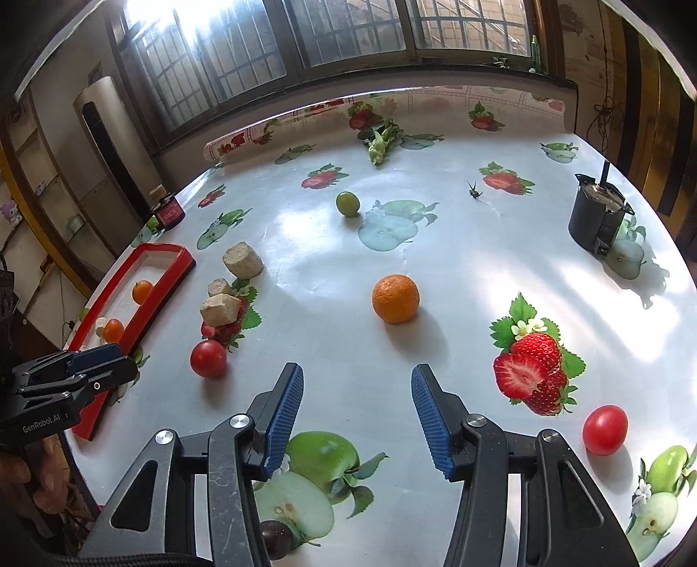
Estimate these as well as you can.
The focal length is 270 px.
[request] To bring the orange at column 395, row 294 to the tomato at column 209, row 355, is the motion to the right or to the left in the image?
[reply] Left.
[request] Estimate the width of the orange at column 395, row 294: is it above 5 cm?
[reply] No.
